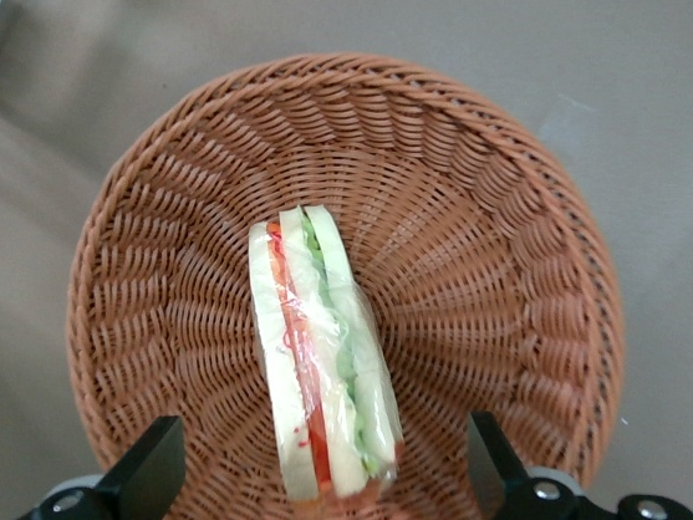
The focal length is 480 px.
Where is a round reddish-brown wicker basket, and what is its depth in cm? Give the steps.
Location: (493, 213)
Edge pixels: (69, 294), (617, 294)
Size in the image = 617 - 69 = 548 px
Physical size ≈ 28.7 cm
Distance from the camera = focal length * physical size / size in the image = 480 * 28.7 / 548 = 25.1 cm
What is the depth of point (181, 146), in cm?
26.0
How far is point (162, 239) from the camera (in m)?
0.29
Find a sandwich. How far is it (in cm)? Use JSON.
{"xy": [316, 350], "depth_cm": 20.9}
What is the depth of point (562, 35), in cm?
27.9
